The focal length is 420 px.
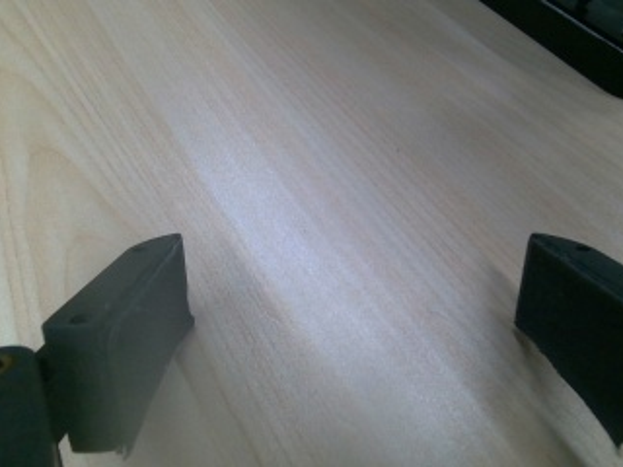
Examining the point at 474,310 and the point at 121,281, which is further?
the point at 474,310

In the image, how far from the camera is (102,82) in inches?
5.67

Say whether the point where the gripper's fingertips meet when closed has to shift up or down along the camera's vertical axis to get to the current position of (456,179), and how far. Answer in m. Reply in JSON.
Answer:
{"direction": "up", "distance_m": 0.022}

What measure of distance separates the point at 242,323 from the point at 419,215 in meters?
0.06

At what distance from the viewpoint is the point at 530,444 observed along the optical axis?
0.287ft

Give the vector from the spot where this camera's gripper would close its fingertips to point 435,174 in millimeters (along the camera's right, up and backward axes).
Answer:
(26, 24, -9)

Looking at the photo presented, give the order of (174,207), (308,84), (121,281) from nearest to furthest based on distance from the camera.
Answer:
(121,281) < (174,207) < (308,84)

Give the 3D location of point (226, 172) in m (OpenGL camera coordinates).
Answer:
(-0.025, 0.018, -0.124)

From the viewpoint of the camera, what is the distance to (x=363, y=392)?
9.4cm

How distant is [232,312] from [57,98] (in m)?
0.10

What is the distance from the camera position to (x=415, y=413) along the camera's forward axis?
91mm

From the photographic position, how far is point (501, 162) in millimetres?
123

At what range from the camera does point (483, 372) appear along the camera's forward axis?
95 millimetres

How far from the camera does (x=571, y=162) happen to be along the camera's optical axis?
122 millimetres

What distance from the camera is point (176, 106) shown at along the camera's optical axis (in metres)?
0.14

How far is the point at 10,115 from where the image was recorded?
137 millimetres

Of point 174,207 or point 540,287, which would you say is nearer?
point 540,287

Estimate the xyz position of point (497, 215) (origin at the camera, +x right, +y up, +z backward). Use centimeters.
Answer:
(5.1, 0.5, -11.5)

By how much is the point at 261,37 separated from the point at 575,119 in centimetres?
10.9

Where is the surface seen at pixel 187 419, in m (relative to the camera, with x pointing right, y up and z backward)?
(-0.027, -0.040, -0.092)

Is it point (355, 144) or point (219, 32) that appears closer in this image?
point (355, 144)

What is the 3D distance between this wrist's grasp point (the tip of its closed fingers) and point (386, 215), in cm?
1.6

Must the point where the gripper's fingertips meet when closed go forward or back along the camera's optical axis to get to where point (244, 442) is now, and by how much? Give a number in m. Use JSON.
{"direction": "back", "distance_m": 0.023}

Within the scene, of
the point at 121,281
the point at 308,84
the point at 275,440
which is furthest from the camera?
the point at 308,84

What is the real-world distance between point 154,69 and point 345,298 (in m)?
0.10

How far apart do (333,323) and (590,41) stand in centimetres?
12.1

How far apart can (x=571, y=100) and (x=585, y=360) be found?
0.10m
